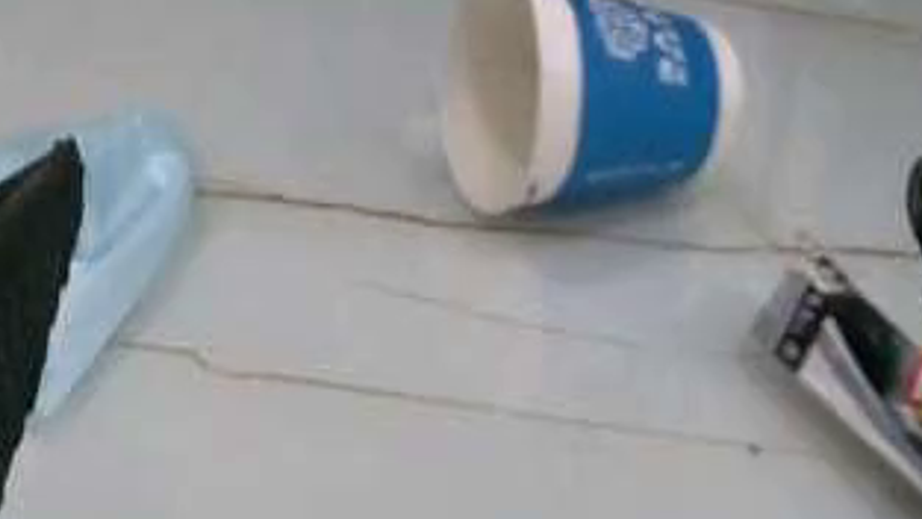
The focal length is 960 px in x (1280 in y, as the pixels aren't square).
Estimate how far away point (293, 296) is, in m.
0.368
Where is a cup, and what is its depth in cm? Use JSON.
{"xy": [587, 95], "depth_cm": 38.5}
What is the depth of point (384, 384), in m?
0.335
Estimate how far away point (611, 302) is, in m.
0.384
